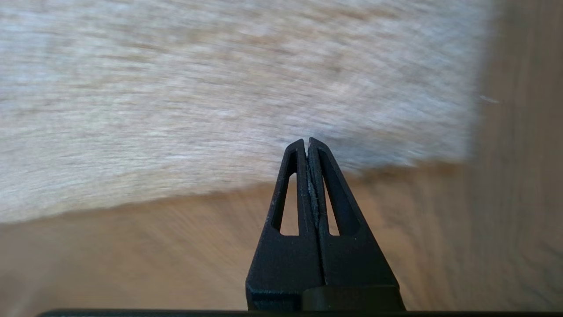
What depth would a depth sensor at the camera report for pixel x=300, y=70?
Answer:
It's roughly 13.5 cm from the lens.
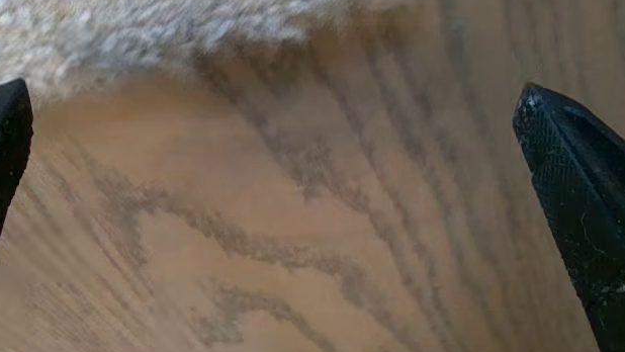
What depth would a depth sensor at the camera report for pixel x=247, y=3?
Answer:
It's roughly 14.4 cm from the lens.
